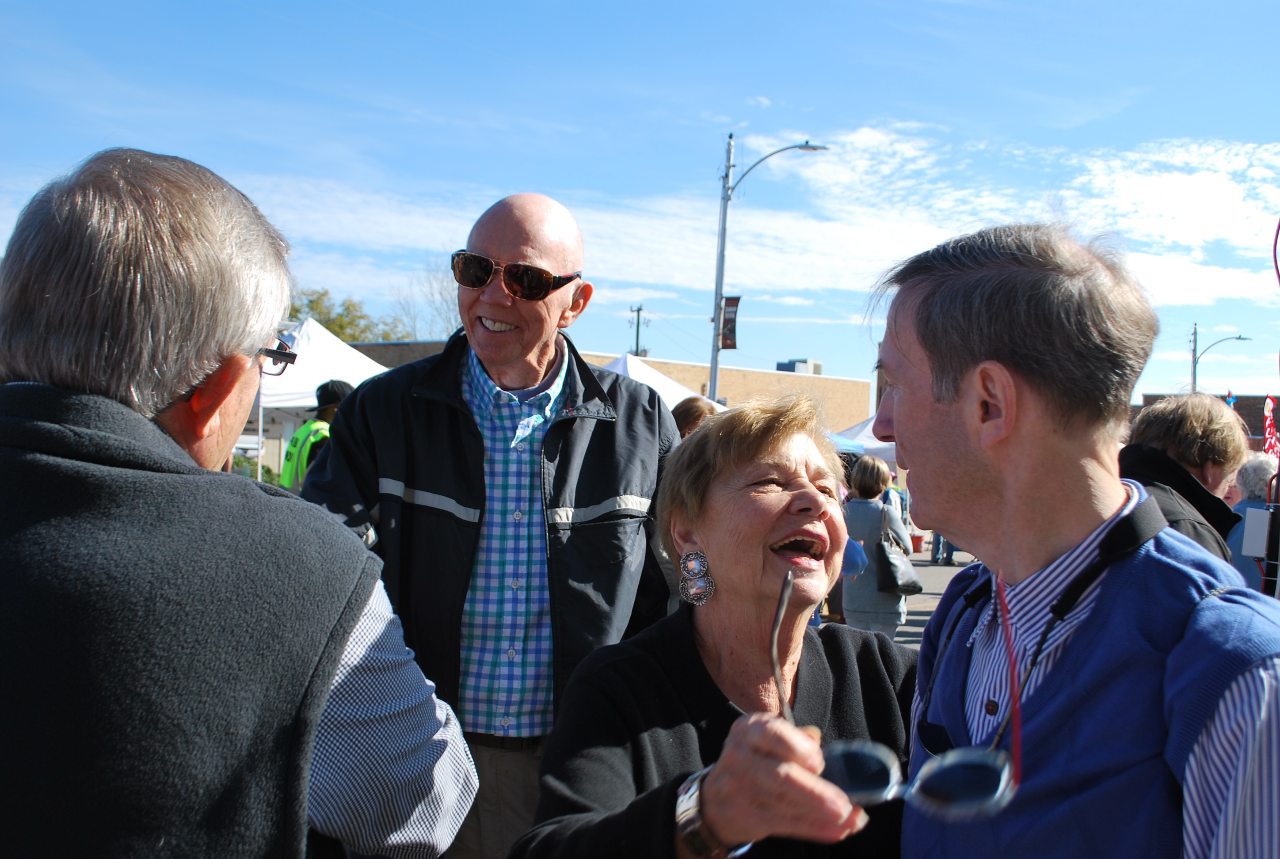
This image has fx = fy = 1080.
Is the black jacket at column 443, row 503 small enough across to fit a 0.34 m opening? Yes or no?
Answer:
no
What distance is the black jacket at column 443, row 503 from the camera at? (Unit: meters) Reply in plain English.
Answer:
1.38 m or so.
